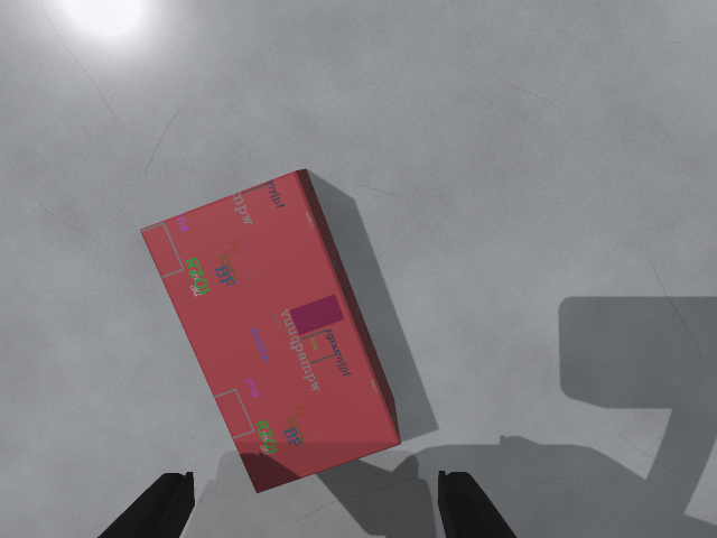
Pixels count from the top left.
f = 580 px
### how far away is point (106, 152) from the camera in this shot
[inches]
7.6 inches

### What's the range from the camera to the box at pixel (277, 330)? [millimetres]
167 millimetres

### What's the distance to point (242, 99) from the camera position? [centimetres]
18.9 centimetres

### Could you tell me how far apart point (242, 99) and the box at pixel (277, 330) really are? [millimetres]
78 millimetres

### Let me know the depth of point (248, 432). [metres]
0.173 metres

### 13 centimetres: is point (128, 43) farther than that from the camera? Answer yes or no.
yes

